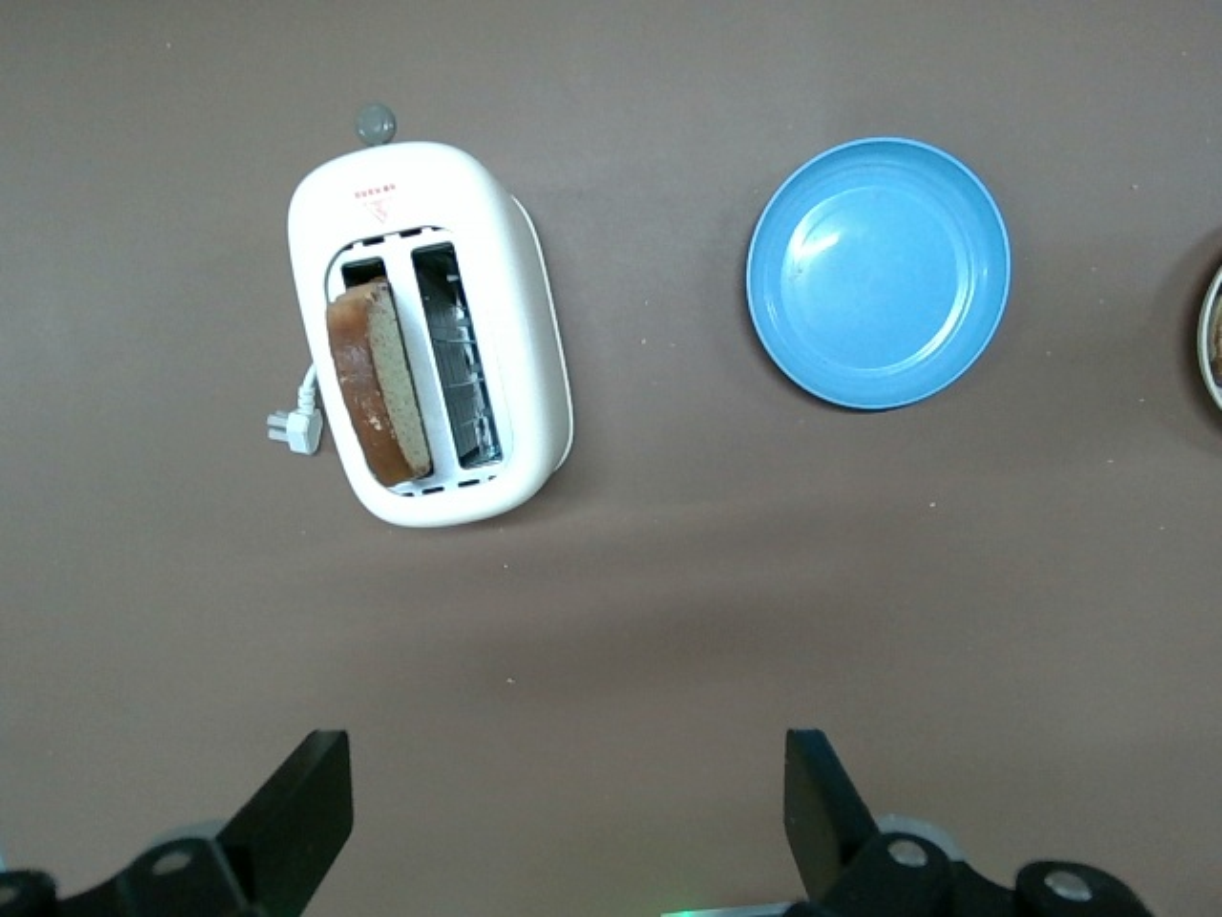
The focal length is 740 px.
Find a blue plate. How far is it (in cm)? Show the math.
Pixel: (881, 247)
Edges: (782, 368), (974, 176)
Apparent size = sqrt((974 - 782)^2 + (368 - 176)^2) = 272 px
Actual size: about 19.6 cm
Distance = focal length * actual size / apparent size = 740 * 19.6 / 272 = 53.3 cm
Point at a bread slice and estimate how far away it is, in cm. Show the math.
Pixel: (363, 323)
Edges: (353, 287), (400, 482)
Apparent size = sqrt((400 - 353)^2 + (482 - 287)^2) = 201 px
Actual size: about 10.4 cm
Distance = focal length * actual size / apparent size = 740 * 10.4 / 201 = 38.3 cm
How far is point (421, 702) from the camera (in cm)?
63.3
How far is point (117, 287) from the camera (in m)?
0.581
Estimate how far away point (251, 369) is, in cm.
59.0
